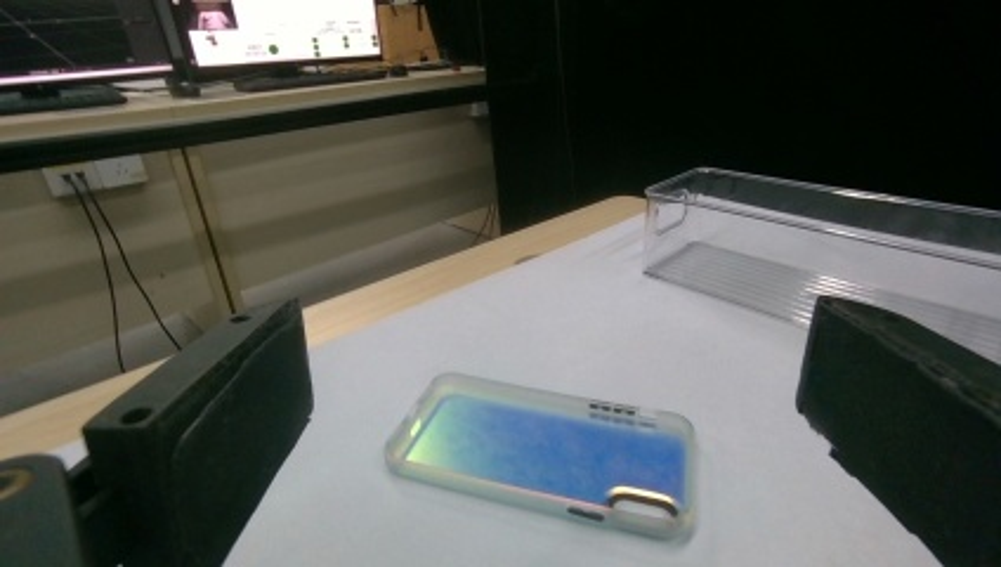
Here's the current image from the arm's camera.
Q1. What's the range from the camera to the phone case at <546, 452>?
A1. It's 26 cm away.

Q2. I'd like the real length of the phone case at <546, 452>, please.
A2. It comes to about 15 cm.

